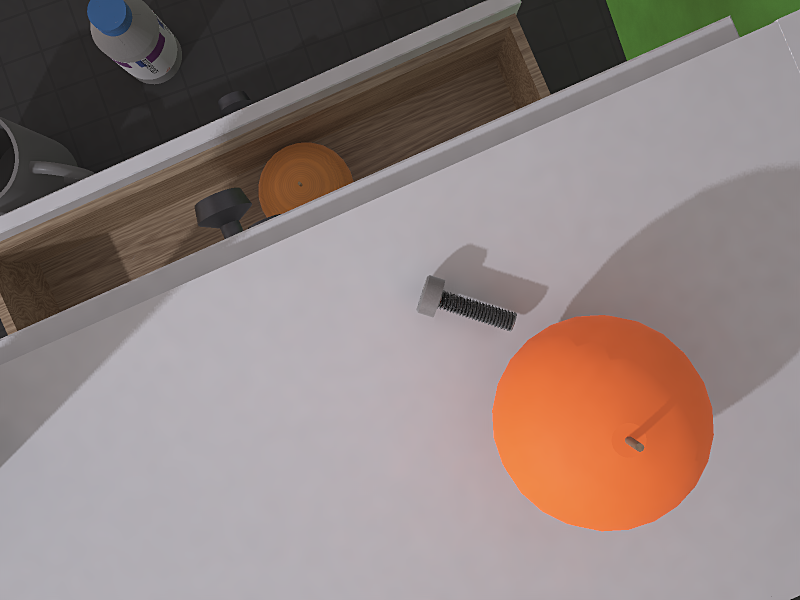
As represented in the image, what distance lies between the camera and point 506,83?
65.6 cm

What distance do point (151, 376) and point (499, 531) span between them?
150 mm

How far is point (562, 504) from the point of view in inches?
9.26

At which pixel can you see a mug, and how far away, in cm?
(32, 166), 58.4 cm

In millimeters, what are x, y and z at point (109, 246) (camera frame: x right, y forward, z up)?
(-260, 662, 48)

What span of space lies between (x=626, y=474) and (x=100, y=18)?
52.9 cm

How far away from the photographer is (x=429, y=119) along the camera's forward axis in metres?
0.661

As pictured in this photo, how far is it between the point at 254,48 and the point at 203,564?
1.680 ft

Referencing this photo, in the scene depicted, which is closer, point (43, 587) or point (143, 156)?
point (43, 587)

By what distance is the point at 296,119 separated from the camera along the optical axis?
1.885ft

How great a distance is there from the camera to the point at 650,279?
0.952 feet

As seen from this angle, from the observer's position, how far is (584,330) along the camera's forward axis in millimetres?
242

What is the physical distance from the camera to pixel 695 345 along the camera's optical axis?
0.290 meters

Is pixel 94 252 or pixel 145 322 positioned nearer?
pixel 145 322

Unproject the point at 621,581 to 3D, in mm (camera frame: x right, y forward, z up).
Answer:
(87, 292, -111)

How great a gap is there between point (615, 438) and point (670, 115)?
13.8 cm

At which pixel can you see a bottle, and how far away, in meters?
[135,39], 0.591 meters

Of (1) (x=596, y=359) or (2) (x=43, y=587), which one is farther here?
(2) (x=43, y=587)

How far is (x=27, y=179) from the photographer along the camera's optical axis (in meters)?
0.587
